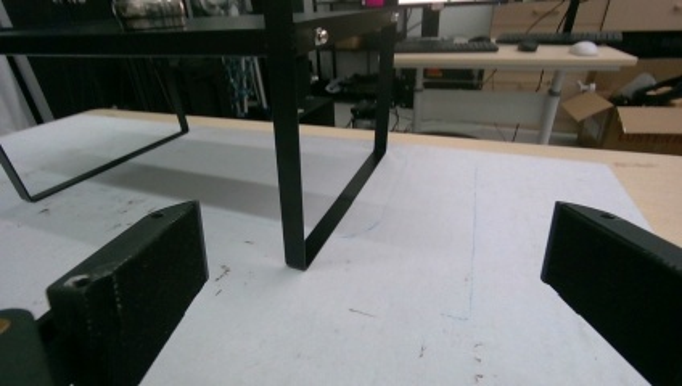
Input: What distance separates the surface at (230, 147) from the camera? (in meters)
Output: 0.438m
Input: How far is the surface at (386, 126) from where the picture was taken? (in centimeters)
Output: 38.3cm
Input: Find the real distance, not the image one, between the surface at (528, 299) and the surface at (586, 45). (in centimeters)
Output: 124.3cm
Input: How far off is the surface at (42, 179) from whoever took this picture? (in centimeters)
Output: 37.9cm
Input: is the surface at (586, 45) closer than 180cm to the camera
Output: Yes
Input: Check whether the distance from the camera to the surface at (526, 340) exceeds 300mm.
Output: No
